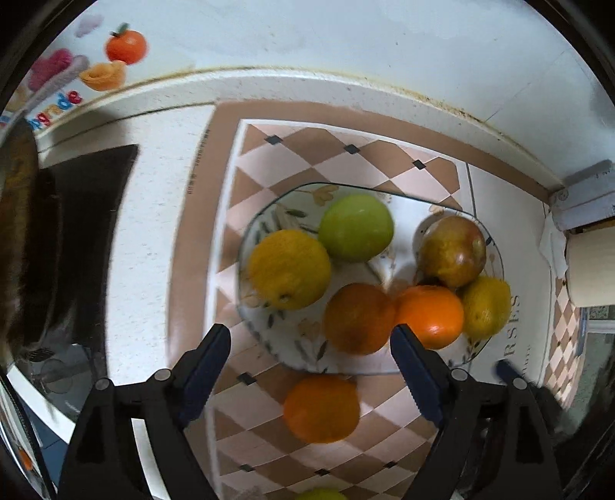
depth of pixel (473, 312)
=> 15.9 centimetres
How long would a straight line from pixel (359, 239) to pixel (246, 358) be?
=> 14.1 centimetres
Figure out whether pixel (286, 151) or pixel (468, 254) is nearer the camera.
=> Pixel (468, 254)
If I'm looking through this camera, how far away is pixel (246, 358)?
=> 19.4 centimetres
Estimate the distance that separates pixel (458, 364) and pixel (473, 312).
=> 6.3 centimetres
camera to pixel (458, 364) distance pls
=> 18.1 centimetres
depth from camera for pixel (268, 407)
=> 18.9 centimetres
